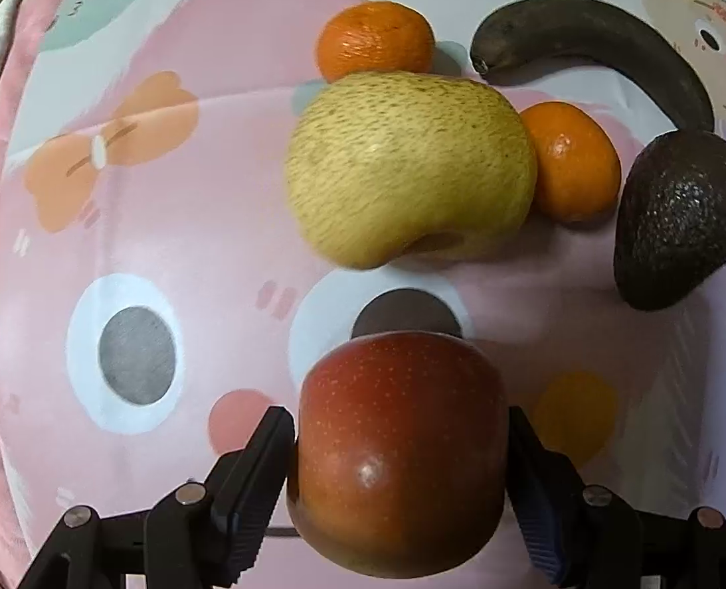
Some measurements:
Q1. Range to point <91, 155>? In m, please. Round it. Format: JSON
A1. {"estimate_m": 0.16}

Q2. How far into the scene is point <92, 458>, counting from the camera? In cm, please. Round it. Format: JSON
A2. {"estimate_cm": 15}

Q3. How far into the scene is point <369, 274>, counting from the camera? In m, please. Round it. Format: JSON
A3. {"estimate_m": 0.15}

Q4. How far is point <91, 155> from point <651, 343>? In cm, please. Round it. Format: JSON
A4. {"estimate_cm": 27}

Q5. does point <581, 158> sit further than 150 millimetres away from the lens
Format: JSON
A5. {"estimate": false}

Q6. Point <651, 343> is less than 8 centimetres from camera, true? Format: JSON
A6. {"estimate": false}

